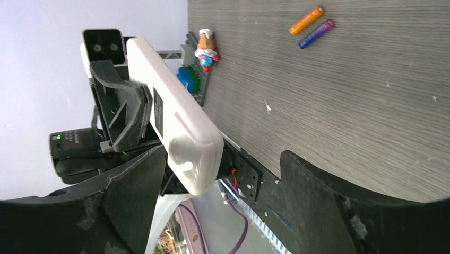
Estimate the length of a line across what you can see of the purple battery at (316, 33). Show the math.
Real span ≈ 4.3 cm
Edges: (300, 47), (332, 21)
Apparent span = √((332 − 300)² + (47 − 21)²) = 41 px
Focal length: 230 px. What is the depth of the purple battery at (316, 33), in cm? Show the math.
Depth = focal length × real span / apparent span = 230 × 4.3 / 41 = 24.1 cm
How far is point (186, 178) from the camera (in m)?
0.144
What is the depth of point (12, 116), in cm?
51.5
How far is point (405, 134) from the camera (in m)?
0.196
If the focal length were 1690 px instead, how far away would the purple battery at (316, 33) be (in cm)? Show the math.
Depth = focal length × real span / apparent span = 1690 × 4.3 / 41 = 177.2 cm
